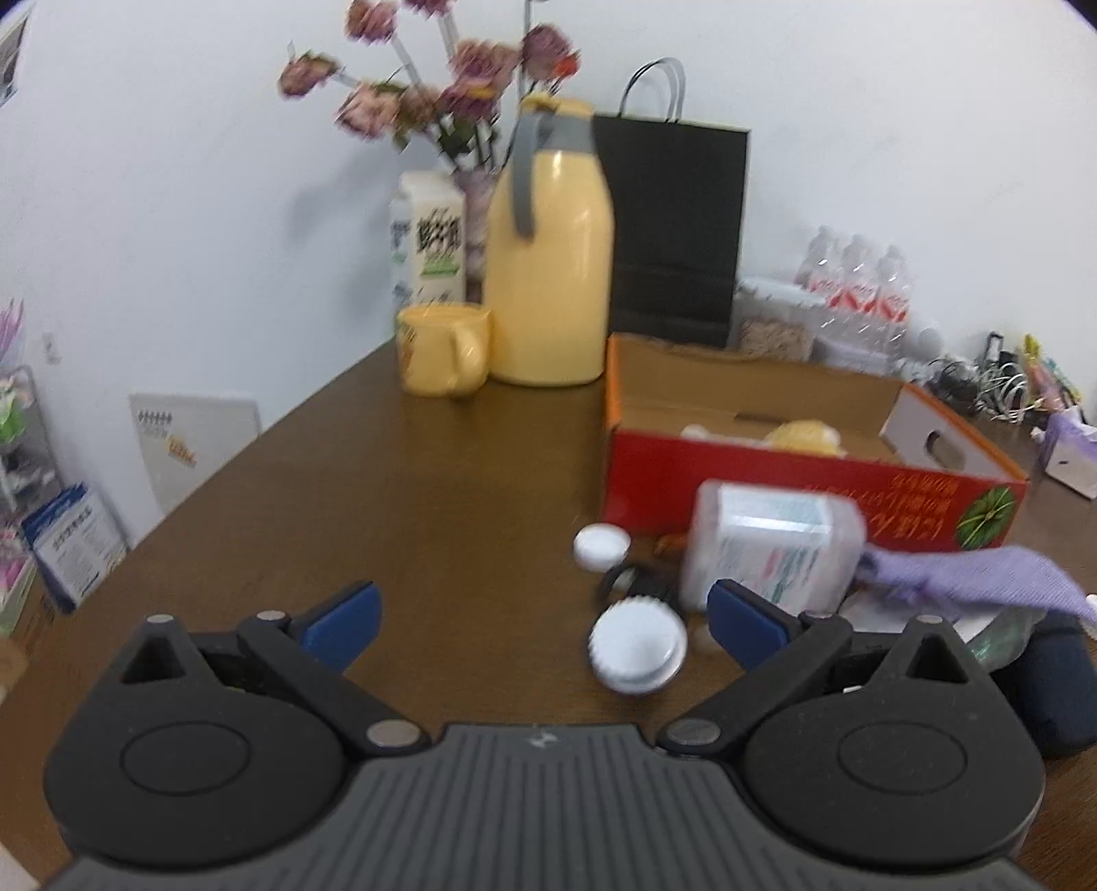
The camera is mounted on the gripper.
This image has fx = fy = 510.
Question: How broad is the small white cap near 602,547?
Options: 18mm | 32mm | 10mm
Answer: 32mm

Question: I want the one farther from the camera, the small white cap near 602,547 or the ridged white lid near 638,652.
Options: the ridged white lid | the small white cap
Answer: the small white cap

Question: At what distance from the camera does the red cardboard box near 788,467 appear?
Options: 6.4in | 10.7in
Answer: 10.7in

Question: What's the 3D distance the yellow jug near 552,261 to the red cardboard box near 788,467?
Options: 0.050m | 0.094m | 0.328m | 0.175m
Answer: 0.328m

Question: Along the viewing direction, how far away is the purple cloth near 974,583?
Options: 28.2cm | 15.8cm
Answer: 15.8cm

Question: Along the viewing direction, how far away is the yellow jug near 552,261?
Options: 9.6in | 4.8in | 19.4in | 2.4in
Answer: 19.4in

